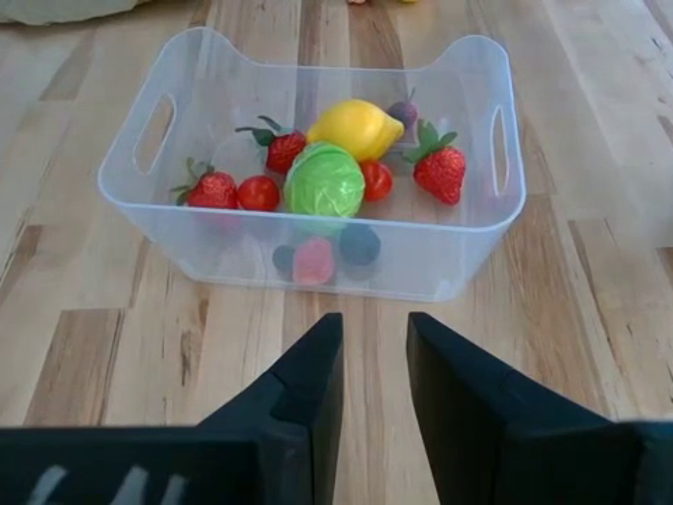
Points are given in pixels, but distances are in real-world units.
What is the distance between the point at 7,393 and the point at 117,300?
0.233 ft

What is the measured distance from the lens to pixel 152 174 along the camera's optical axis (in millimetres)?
267

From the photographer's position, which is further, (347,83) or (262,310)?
(347,83)

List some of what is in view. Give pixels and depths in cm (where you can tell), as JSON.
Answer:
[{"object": "clear tupperware", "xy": [163, 211]}, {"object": "green cabbage", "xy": [325, 180], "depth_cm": 25.4}]

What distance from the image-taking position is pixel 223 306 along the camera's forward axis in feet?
0.87

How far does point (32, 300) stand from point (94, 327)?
0.05 m

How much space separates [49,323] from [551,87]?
38.7 centimetres

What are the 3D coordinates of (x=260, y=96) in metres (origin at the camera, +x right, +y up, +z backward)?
(-0.055, 0.112, -0.327)

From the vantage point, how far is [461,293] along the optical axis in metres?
0.26

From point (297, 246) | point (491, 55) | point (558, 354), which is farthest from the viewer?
point (491, 55)

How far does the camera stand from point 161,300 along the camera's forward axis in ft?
0.88

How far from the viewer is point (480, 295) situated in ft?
0.86

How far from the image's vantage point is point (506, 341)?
0.25m

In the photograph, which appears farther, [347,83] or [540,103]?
[540,103]

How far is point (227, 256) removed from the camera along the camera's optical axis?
0.24 meters

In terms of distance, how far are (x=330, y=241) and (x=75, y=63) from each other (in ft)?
1.08

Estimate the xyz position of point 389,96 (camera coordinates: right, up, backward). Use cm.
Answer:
(3.6, 10.8, -31.7)

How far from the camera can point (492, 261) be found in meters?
0.27
